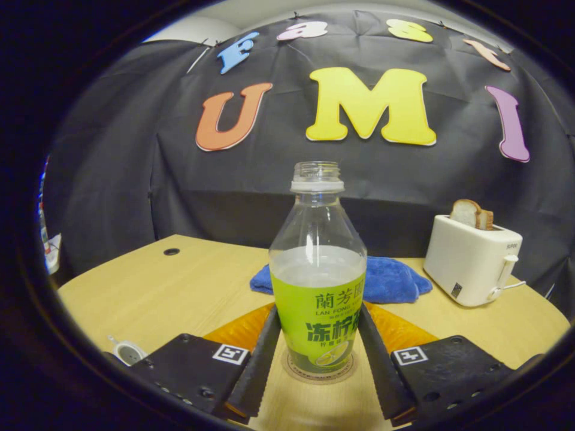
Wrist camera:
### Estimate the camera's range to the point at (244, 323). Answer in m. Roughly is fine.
0.10m

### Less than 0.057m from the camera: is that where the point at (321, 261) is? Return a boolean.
False

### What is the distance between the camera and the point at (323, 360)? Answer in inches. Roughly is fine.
4in

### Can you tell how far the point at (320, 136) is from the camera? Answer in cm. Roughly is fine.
54cm

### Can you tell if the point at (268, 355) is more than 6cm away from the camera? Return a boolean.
True

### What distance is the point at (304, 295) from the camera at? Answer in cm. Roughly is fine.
10cm

